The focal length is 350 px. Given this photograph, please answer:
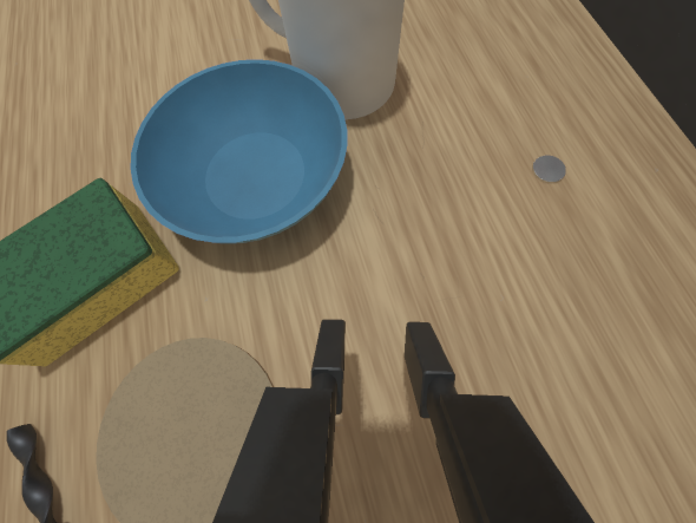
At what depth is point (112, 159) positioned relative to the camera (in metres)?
0.228

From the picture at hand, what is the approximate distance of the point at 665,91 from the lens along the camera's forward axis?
0.402 metres

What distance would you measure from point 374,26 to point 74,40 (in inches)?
9.95

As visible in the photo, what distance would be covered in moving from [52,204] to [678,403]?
14.34 inches

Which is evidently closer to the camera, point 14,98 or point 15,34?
point 14,98

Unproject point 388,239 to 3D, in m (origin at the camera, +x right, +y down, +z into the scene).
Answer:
(0.023, -0.013, 0.203)

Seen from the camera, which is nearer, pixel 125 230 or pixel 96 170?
pixel 125 230

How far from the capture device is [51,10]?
0.916 feet

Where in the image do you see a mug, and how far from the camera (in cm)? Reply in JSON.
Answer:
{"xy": [339, 30], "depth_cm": 17.2}

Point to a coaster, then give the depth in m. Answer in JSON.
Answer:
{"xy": [177, 436], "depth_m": 0.169}

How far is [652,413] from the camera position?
6.68 inches

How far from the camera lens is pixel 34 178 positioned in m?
0.225

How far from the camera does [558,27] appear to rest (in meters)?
0.251

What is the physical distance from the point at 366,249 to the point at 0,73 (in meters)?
0.314

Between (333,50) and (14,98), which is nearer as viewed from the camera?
(333,50)

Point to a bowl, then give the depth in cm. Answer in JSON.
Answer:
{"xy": [238, 151], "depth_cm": 22.1}

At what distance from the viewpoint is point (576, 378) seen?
0.176 m

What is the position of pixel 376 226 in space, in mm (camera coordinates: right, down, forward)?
(17, -21, 206)

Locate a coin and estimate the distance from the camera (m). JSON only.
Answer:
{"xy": [549, 169], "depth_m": 0.212}

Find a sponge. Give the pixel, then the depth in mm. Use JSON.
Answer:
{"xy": [61, 276], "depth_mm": 165}

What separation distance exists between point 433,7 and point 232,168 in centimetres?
19.7

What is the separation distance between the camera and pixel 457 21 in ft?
0.843
